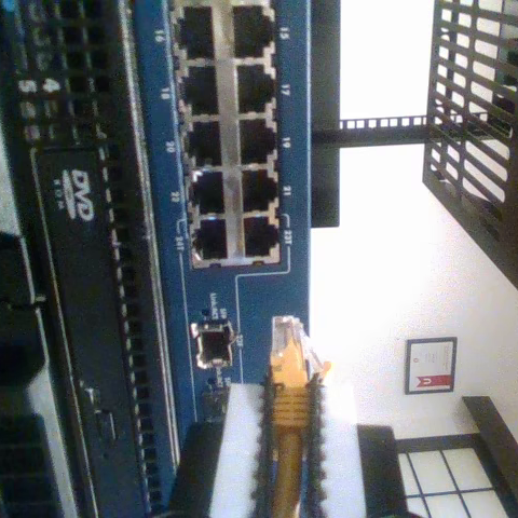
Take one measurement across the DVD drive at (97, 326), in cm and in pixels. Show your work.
Actual span ≈ 1.5 cm
Edges: (64, 332), (120, 323)
Span in pixels = √((120 − 64)² + (332 − 323)²) = 57 px
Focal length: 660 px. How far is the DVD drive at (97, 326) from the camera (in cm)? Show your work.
Distance = focal length × actual span ÷ span in pixels = 660 × 1.5 ÷ 57 = 17.4 cm
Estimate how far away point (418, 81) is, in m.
2.59
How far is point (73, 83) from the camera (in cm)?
15.7
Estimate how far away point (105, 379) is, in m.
0.19
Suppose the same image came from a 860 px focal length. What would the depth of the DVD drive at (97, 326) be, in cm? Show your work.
Distance = focal length × actual span ÷ span in pixels = 860 × 1.5 ÷ 57 = 22.6 cm
